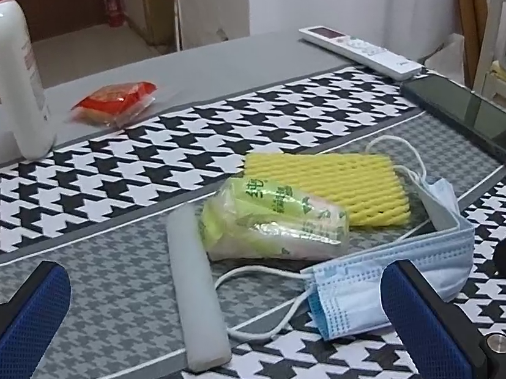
<question>If a finger tracing straight across the picture must touch the green-and-yellow plastic tissue pack before the translucent white rectangular foam strip, does it start from the right or left?</question>
<answer>Right.</answer>
<question>To pan the camera from the red snack packet at 115,101 toward the green-and-yellow plastic tissue pack, which way should it not turn, right or left?</question>
<answer>Left.</answer>
<question>After mirroring the image top-to-bottom, which would appear higher, the red snack packet at 115,101 or the green-and-yellow plastic tissue pack?</question>
<answer>The green-and-yellow plastic tissue pack.</answer>
<question>With depth measured from the camera, does `depth(the red snack packet at 115,101) > depth(the green-and-yellow plastic tissue pack)` hold?</question>
<answer>Yes.</answer>
<question>To pass between the red snack packet at 115,101 and the translucent white rectangular foam strip without going around either, which side of the translucent white rectangular foam strip should the fingers skim past, left or right?</question>
<answer>Left.</answer>
